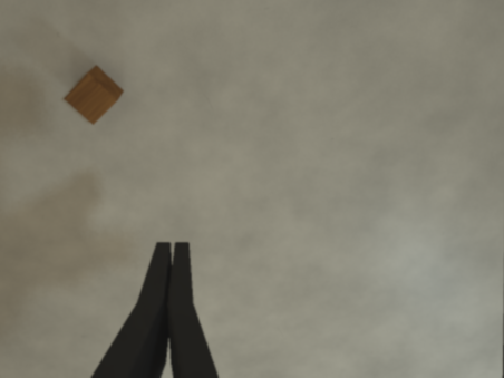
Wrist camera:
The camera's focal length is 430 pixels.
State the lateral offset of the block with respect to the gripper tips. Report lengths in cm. left by 6.1 cm
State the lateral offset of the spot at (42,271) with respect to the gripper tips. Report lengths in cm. left by 13.0 cm
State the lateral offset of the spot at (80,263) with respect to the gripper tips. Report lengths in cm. left by 9.7 cm
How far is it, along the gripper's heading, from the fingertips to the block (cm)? about 16.0 cm
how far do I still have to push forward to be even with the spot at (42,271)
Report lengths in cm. about 18.2 cm
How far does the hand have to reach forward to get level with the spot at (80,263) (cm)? about 18.2 cm
